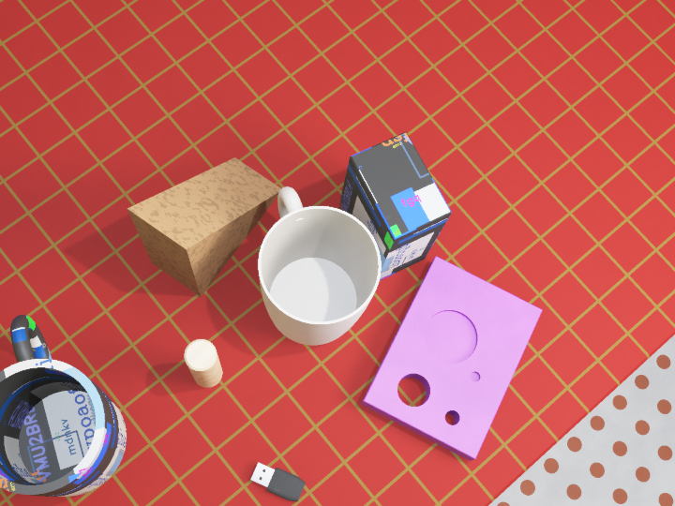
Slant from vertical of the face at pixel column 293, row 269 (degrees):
89
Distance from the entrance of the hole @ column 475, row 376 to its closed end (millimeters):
3
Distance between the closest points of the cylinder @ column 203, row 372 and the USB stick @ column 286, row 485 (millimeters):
58
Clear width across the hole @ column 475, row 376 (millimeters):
7
